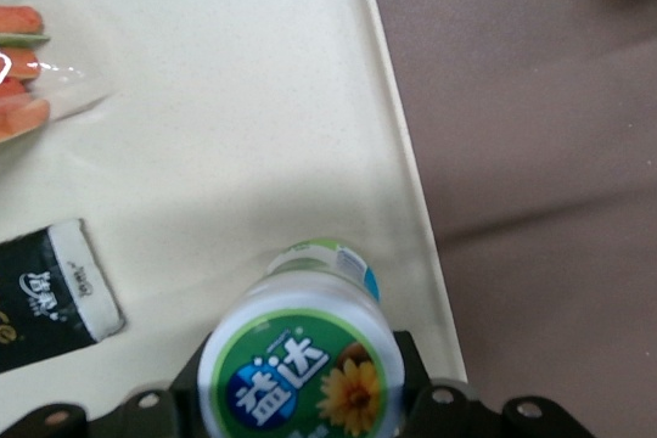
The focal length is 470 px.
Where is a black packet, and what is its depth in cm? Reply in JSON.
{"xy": [23, 298], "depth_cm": 19.1}
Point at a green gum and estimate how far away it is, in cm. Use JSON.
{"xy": [297, 378], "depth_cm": 12.3}
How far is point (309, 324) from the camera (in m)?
0.12
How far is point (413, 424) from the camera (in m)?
0.10
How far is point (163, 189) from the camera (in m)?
0.21
